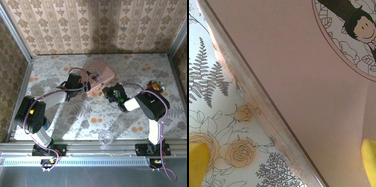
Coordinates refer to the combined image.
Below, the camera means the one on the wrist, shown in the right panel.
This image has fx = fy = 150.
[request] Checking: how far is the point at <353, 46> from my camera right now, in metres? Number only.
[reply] 0.110
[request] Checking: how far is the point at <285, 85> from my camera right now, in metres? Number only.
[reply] 0.089
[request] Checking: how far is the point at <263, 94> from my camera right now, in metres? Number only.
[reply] 0.085
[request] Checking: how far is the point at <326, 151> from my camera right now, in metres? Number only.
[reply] 0.088
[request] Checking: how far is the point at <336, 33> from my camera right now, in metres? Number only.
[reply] 0.107
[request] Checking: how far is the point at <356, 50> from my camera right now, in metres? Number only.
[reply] 0.109
